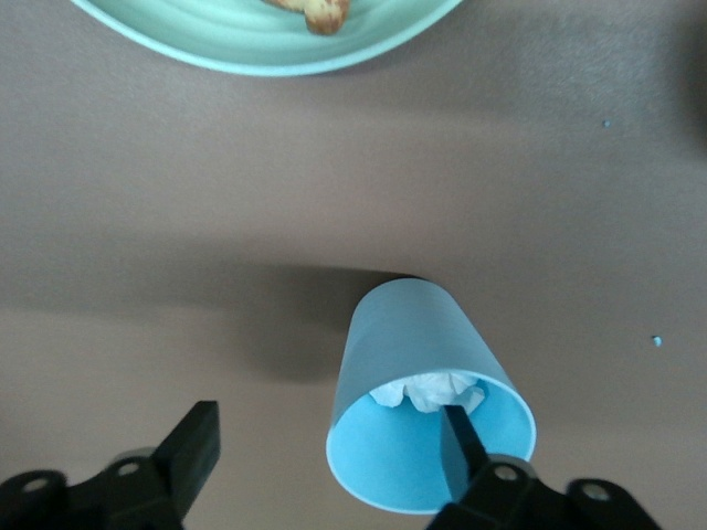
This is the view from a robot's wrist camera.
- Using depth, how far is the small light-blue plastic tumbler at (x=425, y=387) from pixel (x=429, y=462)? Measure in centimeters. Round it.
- 3 centimeters
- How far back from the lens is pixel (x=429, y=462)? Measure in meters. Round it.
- 0.19 meters
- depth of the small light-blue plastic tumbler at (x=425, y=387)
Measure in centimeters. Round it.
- 20 centimeters
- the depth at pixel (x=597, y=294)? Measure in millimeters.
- 226 millimeters
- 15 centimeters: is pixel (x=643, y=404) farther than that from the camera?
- yes
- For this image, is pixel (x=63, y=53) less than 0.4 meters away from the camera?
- yes
